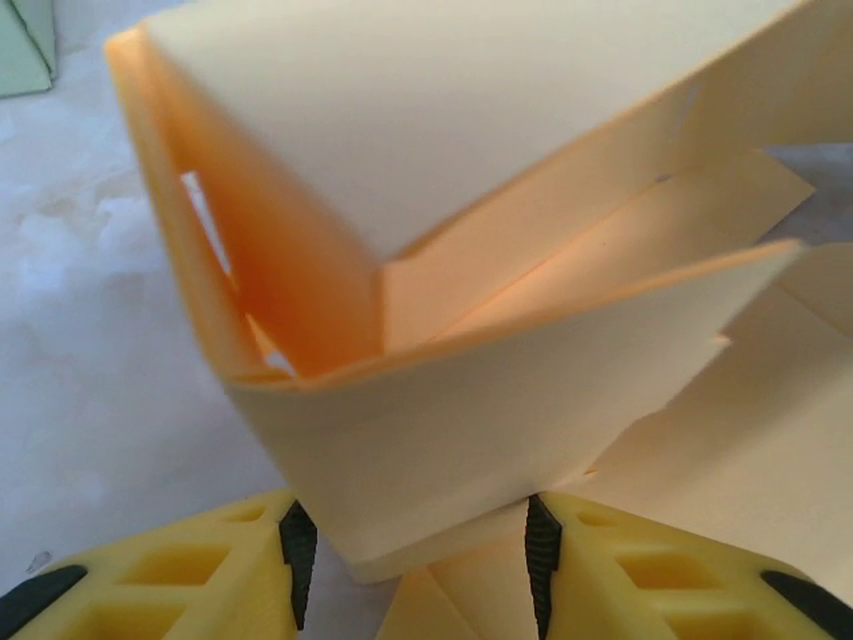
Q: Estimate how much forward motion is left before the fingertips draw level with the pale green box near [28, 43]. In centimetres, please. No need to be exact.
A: about 12 centimetres
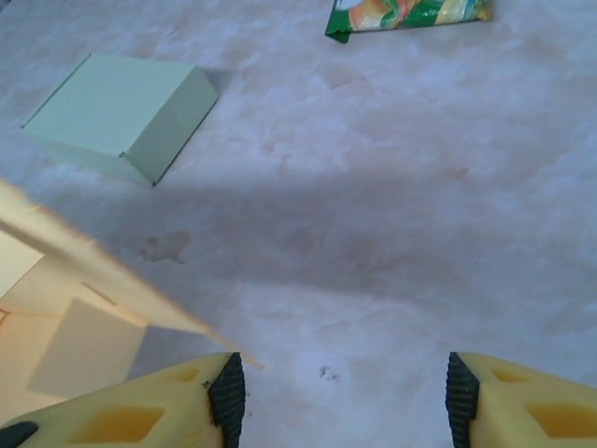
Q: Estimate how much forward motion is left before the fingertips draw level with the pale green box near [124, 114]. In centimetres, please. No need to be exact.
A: about 30 centimetres
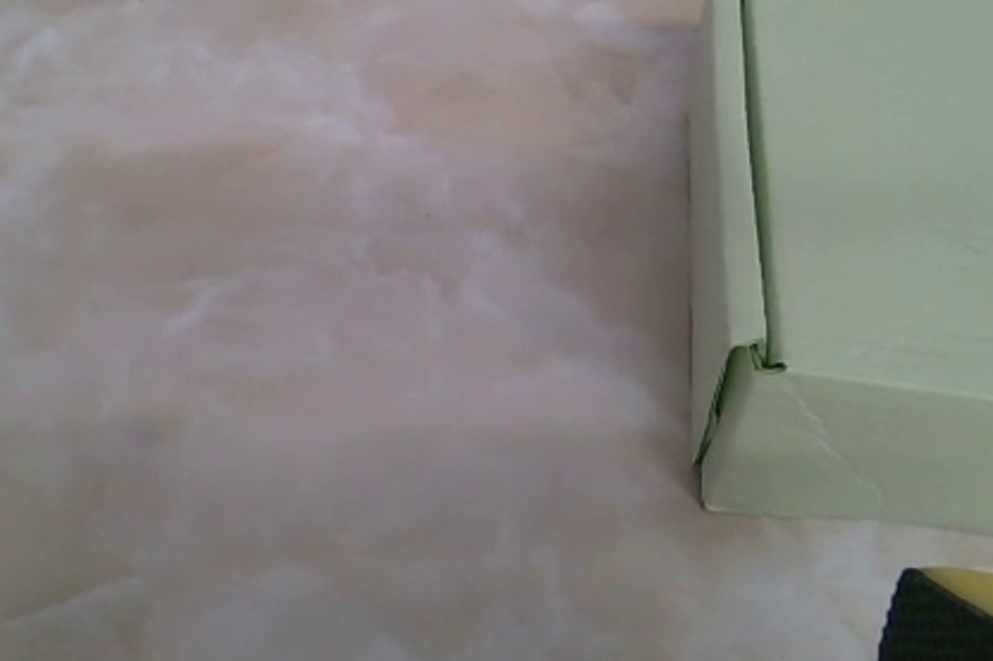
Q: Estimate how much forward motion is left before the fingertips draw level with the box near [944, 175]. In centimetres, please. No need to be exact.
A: about 8 centimetres
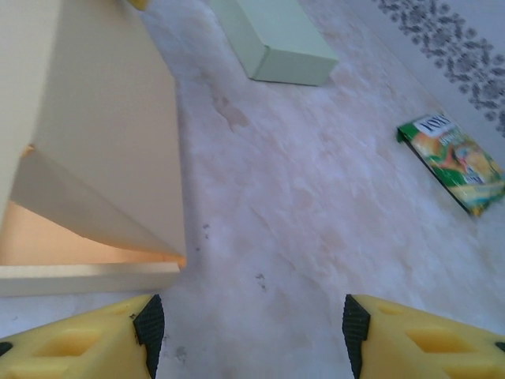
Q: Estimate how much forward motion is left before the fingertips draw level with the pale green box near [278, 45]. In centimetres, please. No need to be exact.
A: about 29 centimetres
